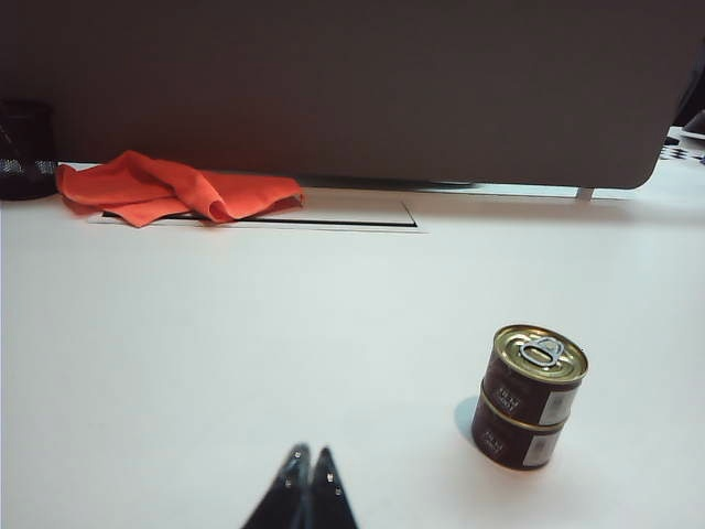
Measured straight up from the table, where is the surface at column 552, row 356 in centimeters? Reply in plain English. Measured up from the table, the surface at column 552, row 356 is at 7.2 cm.
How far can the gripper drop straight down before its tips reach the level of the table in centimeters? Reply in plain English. The fingertips are 16.7 cm off the table.
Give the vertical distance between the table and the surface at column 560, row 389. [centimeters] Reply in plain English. Measured up from the table, the surface at column 560, row 389 is at 6.7 cm.
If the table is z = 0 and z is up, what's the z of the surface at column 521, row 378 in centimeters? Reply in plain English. Measured up from the table, the surface at column 521, row 378 is at 6.7 cm.
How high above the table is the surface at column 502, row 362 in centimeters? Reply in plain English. Measured up from the table, the surface at column 502, row 362 is at 7.0 cm.
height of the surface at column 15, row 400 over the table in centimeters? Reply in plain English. The surface at column 15, row 400 is 0.0 cm above the table.
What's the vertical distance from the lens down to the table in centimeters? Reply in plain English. The lens's height over the table is 24.5 cm.
